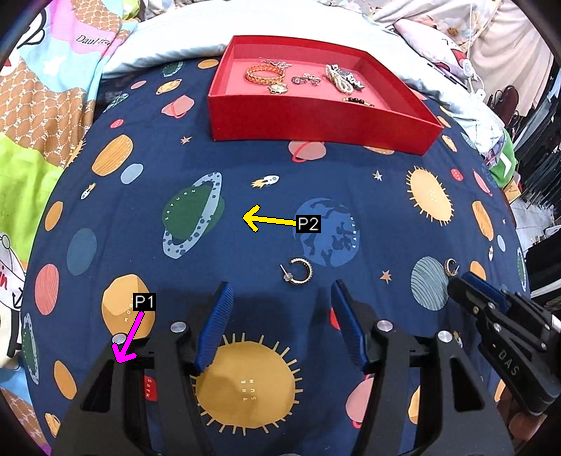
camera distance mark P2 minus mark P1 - 10.1 cm.
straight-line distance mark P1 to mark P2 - 11.9 cm.
